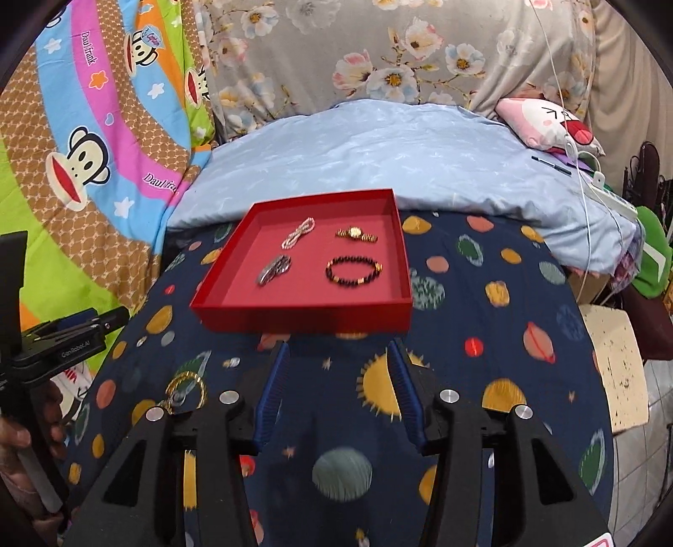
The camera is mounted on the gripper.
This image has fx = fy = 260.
depth from camera for the surface at (161, 230)
A) 17.1 centimetres B) 47.4 centimetres C) 33.7 centimetres D) 24.0 centimetres
B
Camera distance of the surface at (269, 192)?
A) 103.9 centimetres B) 48.0 centimetres
B
Compute the depth of the surface at (174, 187) in camera coordinates.
A) 81.3 centimetres B) 55.1 centimetres
B
is the red tray at (303, 313) behind the gold watch at (355, 234) depth-wise
A) No B) Yes
A
Are the camera and the surface at (441, 233) separated by more than 60 centimetres?
A) No B) Yes
A
